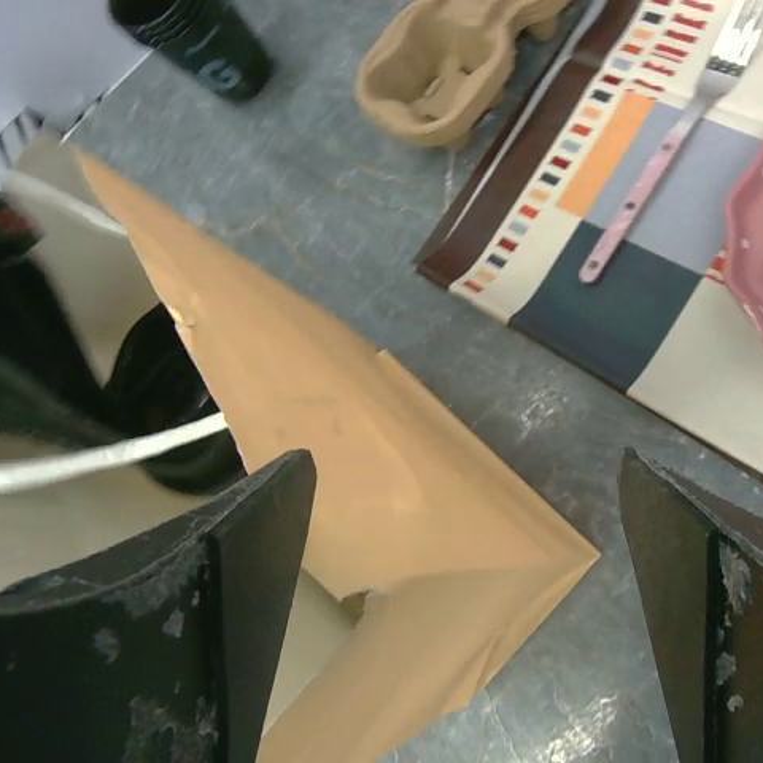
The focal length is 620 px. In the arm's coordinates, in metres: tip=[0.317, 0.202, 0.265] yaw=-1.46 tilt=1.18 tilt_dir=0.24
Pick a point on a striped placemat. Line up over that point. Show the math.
Striped placemat: at (652, 271)
Going straight down, the gripper lands at: (598, 530)
Offset right in the picture: about 0.047 m
Offset up in the picture: about 0.163 m
Picture right, in the arm's axes = (cos(yaw), sin(yaw)) = (cos(-1.46), sin(-1.46)) = (0.111, -0.994)
Picture up, in the arm's axes = (-sin(yaw), cos(yaw)) = (0.994, 0.111)
Move = offset right * picture right + offset up * picture up = 0.047 * (0.111, -0.994) + 0.163 * (0.994, 0.111) = (0.167, -0.029) m
Goal = tip + move = (0.317, 0.202) + (0.167, -0.029) = (0.484, 0.173) m
Distance to move = sqrt(0.167^2 + (-0.029)^2) = 0.169 m
Lined up already (within 0.02 m)? 0.169 >= 0.02, so no
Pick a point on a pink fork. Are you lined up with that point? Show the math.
Pink fork: at (668, 151)
Going straight down, the gripper lands at: (598, 530)
Offset right in the picture: about 0.065 m
Offset up in the picture: about 0.241 m
Picture right, in the arm's axes = (cos(yaw), sin(yaw)) = (cos(-1.46), sin(-1.46)) = (0.111, -0.994)
Picture up, in the arm's axes = (-sin(yaw), cos(yaw)) = (0.994, 0.111)
Move = offset right * picture right + offset up * picture up = 0.065 * (0.111, -0.994) + 0.241 * (0.994, 0.111) = (0.247, -0.038) m
Goal = tip + move = (0.317, 0.202) + (0.247, -0.038) = (0.564, 0.164) m
Distance to move = sqrt(0.247^2 + (-0.038)^2) = 0.250 m
Lined up (within 0.02 m)? 0.250 >= 0.02, so no
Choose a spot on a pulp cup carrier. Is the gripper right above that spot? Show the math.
Pulp cup carrier: at (445, 64)
Going straight down, the gripper lands at: (598, 530)
Offset right in the picture: about -0.089 m
Offset up in the picture: about 0.354 m
Picture right, in the arm's axes = (cos(yaw), sin(yaw)) = (cos(-1.46), sin(-1.46)) = (0.111, -0.994)
Picture up, in the arm's axes = (-sin(yaw), cos(yaw)) = (0.994, 0.111)
Move = offset right * picture right + offset up * picture up = -0.089 * (0.111, -0.994) + 0.354 * (0.994, 0.111) = (0.342, 0.128) m
Goal = tip + move = (0.317, 0.202) + (0.342, 0.128) = (0.659, 0.330) m
Distance to move = sqrt(0.342^2 + 0.128^2) = 0.365 m
Lined up (within 0.02 m)? 0.365 >= 0.02, so no
